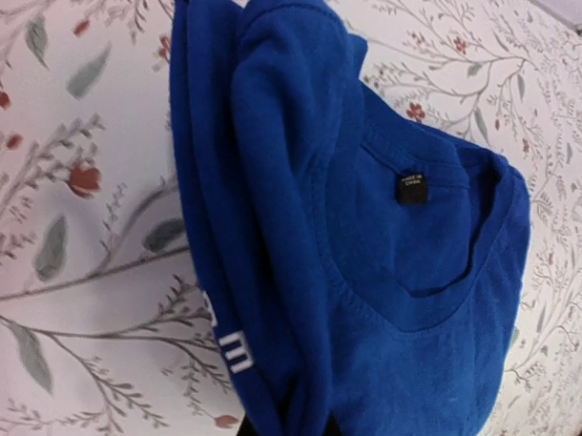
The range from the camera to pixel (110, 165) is 125 mm.
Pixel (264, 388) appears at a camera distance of 69 mm.
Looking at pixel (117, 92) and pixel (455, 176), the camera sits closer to pixel (117, 92).
